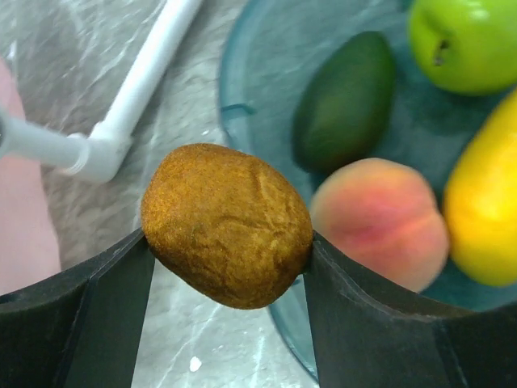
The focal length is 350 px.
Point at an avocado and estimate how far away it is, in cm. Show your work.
Location: (341, 120)
Edges: (307, 171), (387, 42)
Size in the image = √((387 − 307)² + (171 − 42)²) = 152 px
Real size ≈ 9.3 cm
Distance = focal length × real size / size in the image = 350 × 9.3 / 152 = 21.4 cm
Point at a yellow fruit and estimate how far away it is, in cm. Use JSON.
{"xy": [512, 185], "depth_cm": 16.8}
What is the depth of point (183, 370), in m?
0.264
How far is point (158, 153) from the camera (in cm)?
30.4
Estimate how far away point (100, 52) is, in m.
0.348
